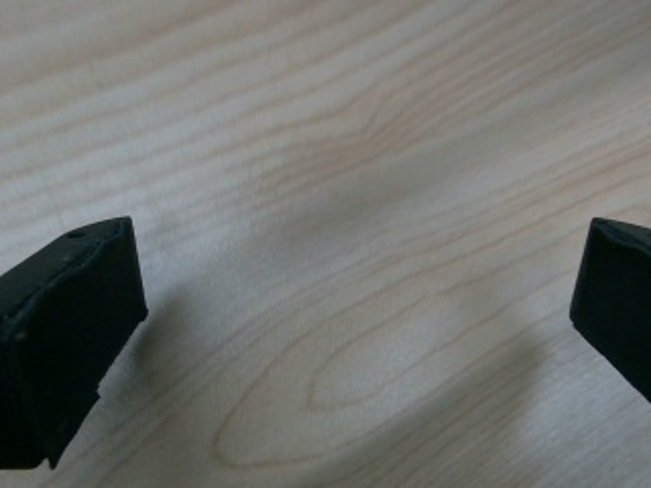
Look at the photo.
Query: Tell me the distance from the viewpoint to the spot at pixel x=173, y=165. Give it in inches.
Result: 4.5 in.
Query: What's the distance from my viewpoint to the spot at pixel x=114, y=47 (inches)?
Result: Maybe 5.1 in.
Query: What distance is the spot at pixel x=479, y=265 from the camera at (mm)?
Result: It's roughly 110 mm from the lens.
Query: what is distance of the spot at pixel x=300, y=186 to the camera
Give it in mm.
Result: I'd say 115 mm.
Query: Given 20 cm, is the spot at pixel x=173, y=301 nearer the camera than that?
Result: yes
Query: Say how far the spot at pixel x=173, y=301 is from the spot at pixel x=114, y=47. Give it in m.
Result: roughly 0.081 m
